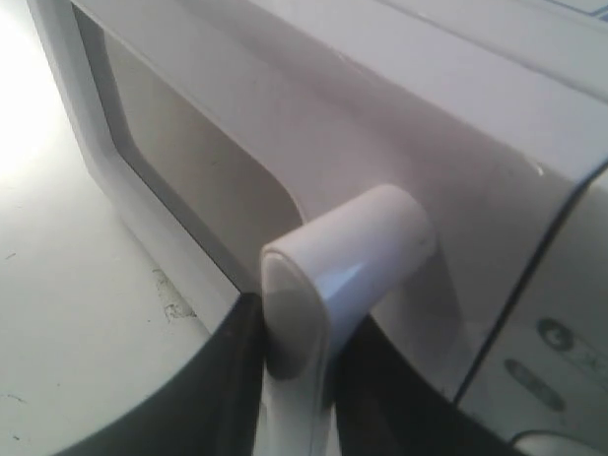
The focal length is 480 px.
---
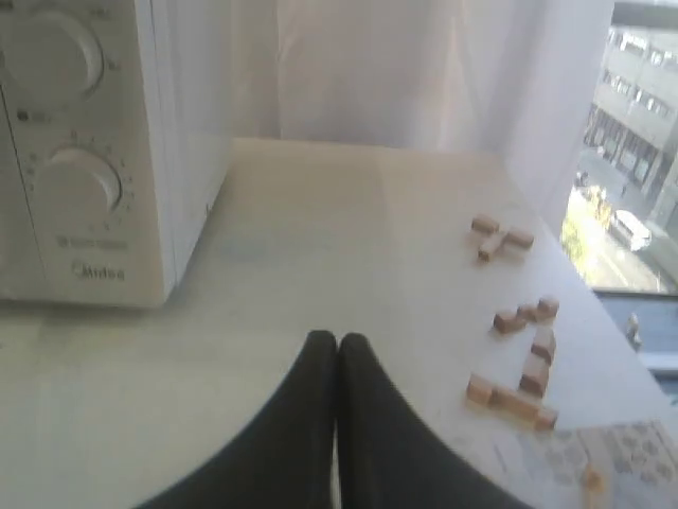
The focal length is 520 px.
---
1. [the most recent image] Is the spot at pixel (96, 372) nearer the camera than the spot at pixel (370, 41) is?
Yes
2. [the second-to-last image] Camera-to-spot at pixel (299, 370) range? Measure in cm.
Approx. 10.0 cm
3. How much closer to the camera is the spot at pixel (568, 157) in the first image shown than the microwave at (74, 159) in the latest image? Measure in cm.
24.6 cm
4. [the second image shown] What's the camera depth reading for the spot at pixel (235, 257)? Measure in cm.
Approx. 48.6 cm
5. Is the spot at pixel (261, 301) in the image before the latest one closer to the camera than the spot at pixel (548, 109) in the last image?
Yes
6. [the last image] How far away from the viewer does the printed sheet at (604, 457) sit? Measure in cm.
Approx. 31.7 cm
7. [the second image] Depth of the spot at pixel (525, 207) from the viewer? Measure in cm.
Approx. 61.6 cm
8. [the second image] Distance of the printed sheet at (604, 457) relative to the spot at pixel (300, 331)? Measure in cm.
Approx. 21.6 cm
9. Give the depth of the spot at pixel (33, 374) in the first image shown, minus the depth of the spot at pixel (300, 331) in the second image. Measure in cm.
-8.3 cm
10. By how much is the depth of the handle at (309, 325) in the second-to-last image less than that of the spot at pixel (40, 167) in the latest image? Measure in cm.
23.7 cm
